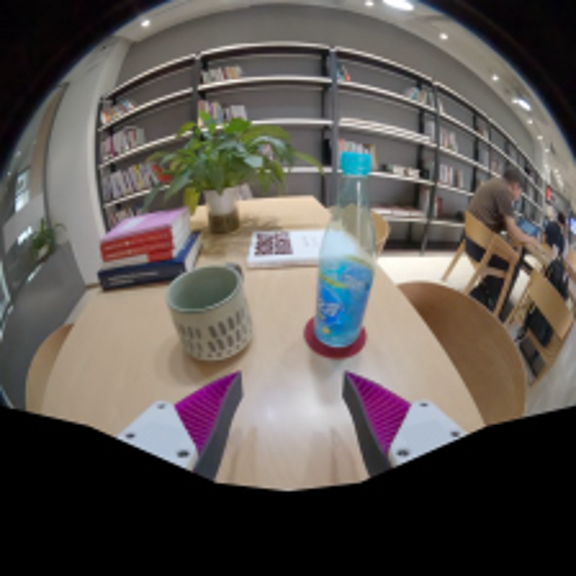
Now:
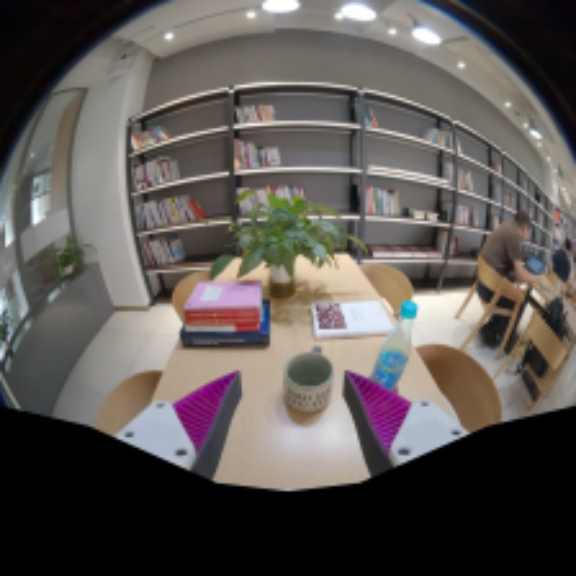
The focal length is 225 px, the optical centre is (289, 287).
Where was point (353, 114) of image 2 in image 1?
[325, 71]
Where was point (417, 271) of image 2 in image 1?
[399, 232]
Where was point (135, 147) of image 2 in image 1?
[103, 122]
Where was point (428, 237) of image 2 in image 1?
[409, 196]
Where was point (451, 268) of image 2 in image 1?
[435, 229]
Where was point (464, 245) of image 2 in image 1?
[449, 207]
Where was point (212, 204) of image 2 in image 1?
hidden
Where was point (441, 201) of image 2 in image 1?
[422, 160]
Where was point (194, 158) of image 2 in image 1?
[159, 124]
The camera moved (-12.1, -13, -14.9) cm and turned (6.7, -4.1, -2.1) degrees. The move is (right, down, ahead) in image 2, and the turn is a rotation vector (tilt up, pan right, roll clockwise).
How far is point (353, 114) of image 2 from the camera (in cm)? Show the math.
Same point in image 1: (325, 71)
Lens distortion: too large to triangulate
Depth by eye ~ 158.3 cm
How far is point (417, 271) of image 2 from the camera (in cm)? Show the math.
Same point in image 1: (399, 232)
Lens distortion: too large to triangulate
Depth by eye ~ 244.4 cm
